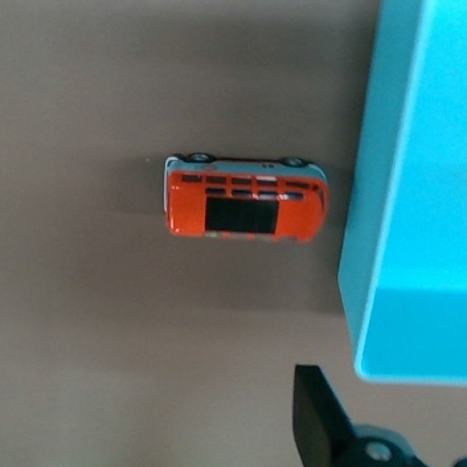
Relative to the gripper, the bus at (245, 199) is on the right.
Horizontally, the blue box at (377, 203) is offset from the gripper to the right.
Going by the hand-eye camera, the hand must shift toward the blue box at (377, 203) up.
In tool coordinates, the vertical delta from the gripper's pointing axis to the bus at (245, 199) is 3.2 centimeters up.
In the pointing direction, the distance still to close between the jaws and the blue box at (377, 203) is 15.0 centimeters.
